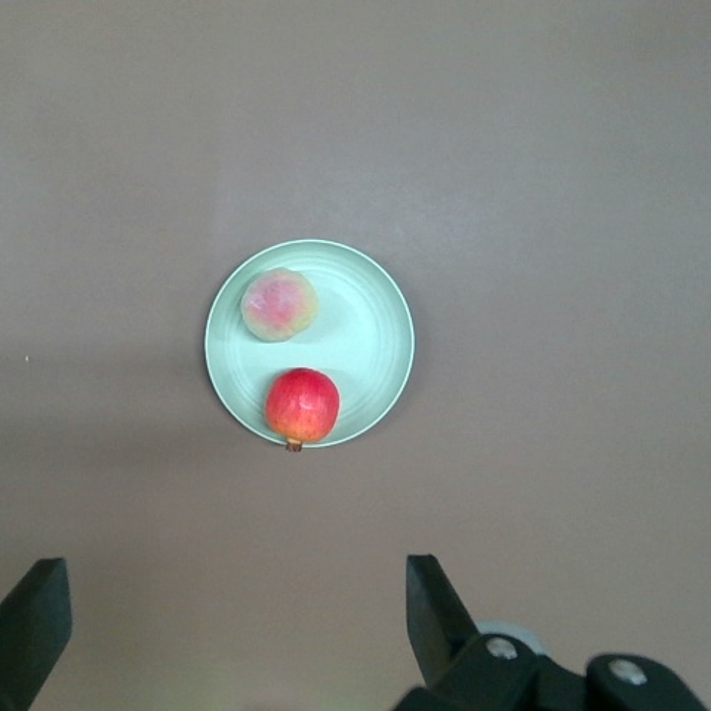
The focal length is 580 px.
I need the approach-axis distance from the fingertips to the pomegranate at 304,399. Answer in inches. Digits only.
=> 16.2
The pomegranate at 304,399 on the left side of the tool?
=> No.
